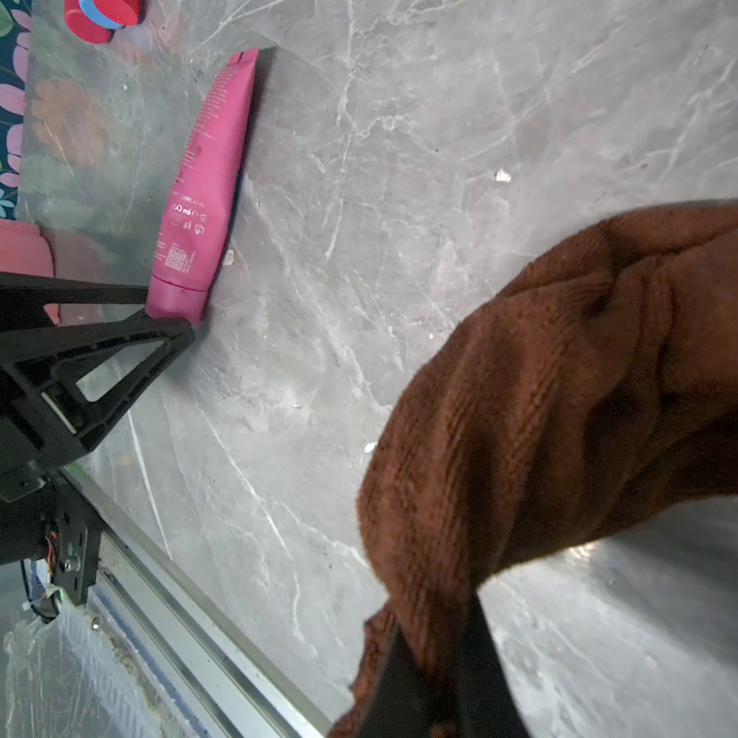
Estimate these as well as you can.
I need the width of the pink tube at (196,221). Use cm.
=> around 3.6cm
